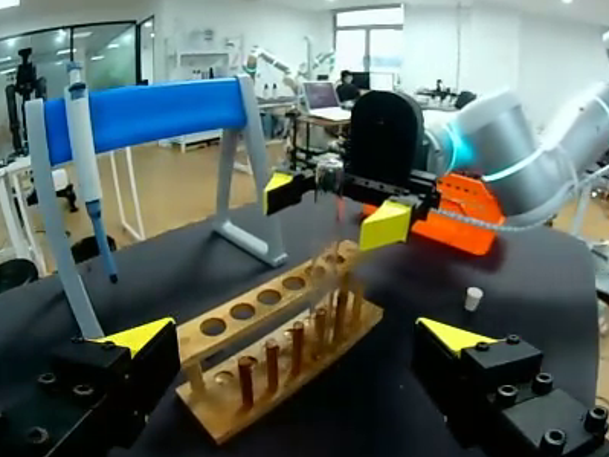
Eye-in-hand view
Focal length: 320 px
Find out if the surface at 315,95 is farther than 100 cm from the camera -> yep
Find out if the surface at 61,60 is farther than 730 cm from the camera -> nope
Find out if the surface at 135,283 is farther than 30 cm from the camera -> yep
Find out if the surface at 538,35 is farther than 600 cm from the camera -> nope
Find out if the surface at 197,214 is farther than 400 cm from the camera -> nope
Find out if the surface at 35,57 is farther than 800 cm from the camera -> nope
